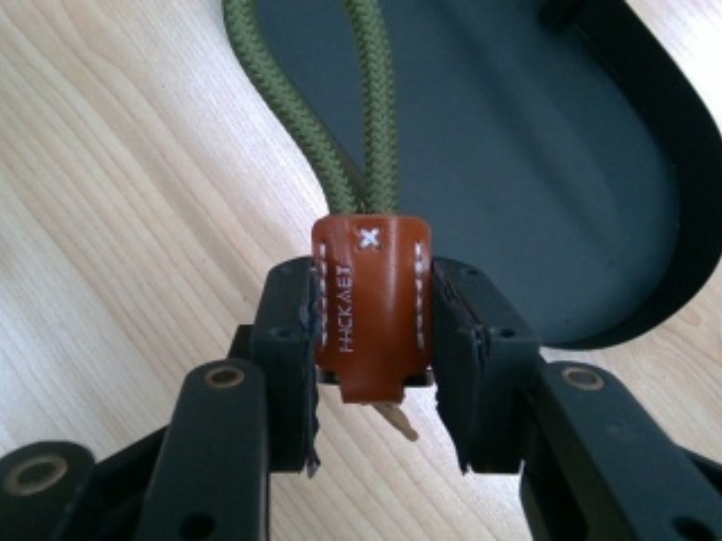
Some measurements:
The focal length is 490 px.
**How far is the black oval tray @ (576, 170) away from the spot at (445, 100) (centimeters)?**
7.6 cm

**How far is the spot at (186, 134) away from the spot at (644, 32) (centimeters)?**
22.5 cm

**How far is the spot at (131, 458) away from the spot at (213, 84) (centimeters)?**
21.6 cm

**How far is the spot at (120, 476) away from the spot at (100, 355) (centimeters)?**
18.1 cm

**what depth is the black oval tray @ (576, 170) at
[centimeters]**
25.8 cm

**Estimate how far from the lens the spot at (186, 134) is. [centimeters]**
23.4 cm

